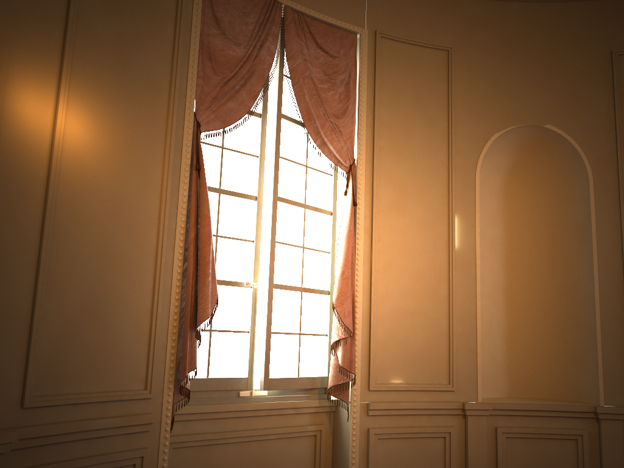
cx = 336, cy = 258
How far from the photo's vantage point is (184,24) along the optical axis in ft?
11.0

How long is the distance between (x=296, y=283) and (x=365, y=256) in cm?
56

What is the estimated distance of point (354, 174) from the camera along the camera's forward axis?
13.5 feet

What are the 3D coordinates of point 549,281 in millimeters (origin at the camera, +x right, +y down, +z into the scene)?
(1839, 198, 4667)

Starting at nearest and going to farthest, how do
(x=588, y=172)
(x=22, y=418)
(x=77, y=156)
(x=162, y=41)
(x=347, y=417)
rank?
1. (x=22, y=418)
2. (x=77, y=156)
3. (x=162, y=41)
4. (x=347, y=417)
5. (x=588, y=172)

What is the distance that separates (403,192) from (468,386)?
157 centimetres

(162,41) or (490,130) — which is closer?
(162,41)

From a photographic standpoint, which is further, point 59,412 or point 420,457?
point 420,457

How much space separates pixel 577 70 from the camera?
4551 millimetres

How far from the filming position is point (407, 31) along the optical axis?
4.45 m

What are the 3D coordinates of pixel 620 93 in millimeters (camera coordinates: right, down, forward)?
(2337, -1366, 4462)

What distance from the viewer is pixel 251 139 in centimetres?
388

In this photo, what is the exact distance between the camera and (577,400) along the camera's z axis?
437 centimetres

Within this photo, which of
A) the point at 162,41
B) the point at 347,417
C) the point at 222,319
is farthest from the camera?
the point at 347,417

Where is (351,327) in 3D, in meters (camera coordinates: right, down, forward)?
(0.11, 0.48, 3.80)

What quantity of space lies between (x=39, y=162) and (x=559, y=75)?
400 cm

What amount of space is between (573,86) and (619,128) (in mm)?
517

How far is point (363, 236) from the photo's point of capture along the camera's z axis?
4.04 meters

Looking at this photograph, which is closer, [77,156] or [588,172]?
[77,156]

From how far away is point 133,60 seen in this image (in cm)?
304

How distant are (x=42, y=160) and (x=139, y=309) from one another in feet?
2.95

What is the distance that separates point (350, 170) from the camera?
4082 mm

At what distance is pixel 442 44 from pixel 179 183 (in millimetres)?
2590
